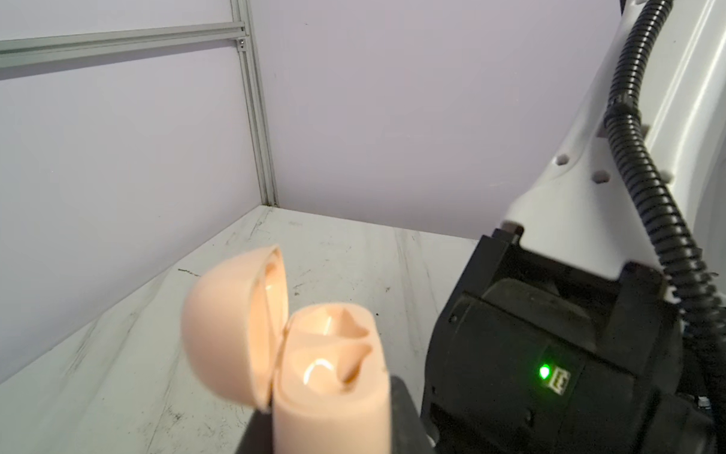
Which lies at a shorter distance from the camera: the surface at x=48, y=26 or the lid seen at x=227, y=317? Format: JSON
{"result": "lid seen at x=227, y=317"}
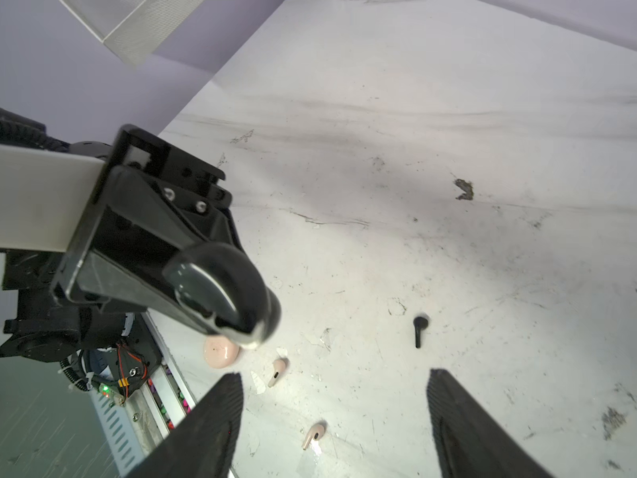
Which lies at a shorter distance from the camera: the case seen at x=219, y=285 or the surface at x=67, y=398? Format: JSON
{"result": "case seen at x=219, y=285"}
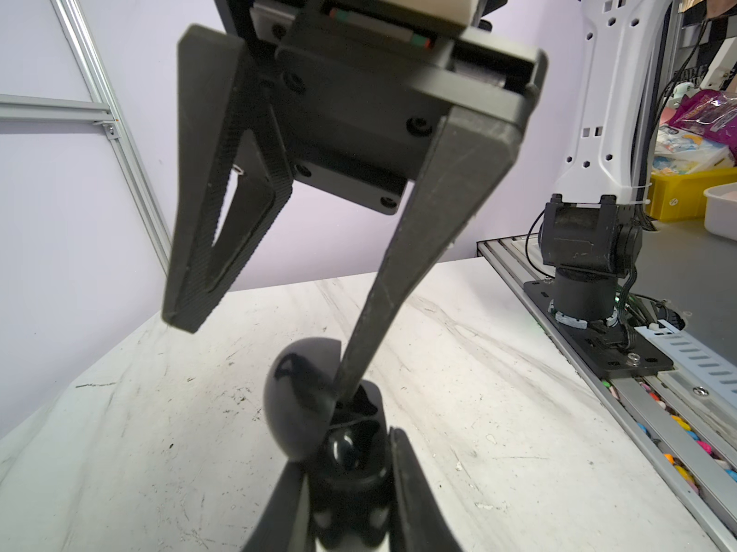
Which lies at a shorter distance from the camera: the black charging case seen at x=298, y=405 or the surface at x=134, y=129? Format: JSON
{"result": "black charging case seen at x=298, y=405"}
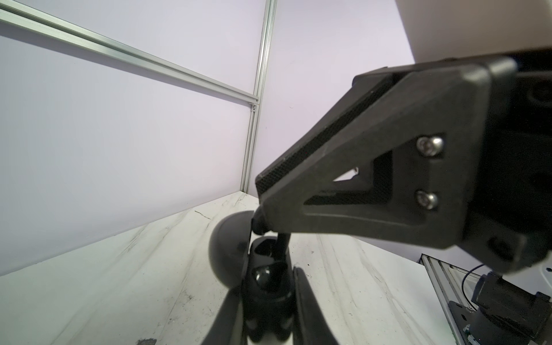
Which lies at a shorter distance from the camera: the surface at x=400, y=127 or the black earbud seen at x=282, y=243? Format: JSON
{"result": "surface at x=400, y=127"}
